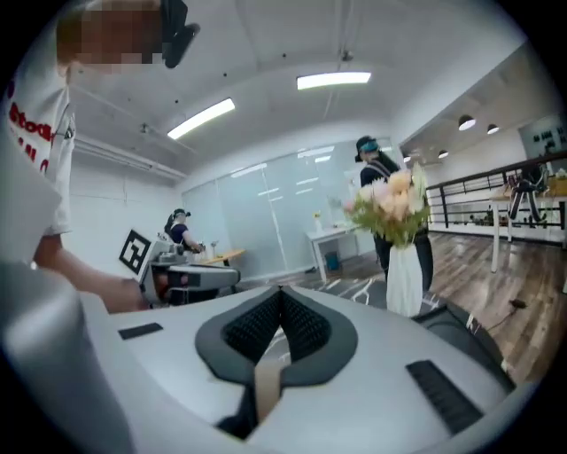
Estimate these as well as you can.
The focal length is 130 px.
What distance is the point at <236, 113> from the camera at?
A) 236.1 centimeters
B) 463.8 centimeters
A
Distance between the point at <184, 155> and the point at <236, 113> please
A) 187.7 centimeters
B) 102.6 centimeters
A
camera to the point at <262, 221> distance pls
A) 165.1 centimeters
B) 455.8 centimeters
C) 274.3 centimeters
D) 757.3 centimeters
C
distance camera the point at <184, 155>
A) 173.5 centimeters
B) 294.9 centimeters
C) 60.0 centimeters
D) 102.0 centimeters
B
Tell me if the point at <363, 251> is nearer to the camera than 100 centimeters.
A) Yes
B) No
B
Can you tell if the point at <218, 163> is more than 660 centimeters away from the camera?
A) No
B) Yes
A
